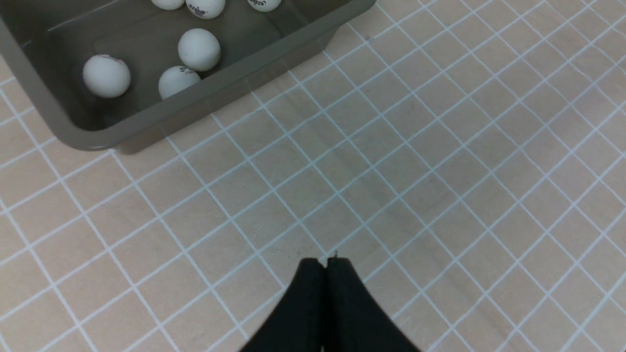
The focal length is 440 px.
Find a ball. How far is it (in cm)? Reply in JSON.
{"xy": [105, 70], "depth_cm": 39.5}
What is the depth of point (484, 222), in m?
0.435
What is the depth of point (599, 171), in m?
0.479
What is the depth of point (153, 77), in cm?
43.9
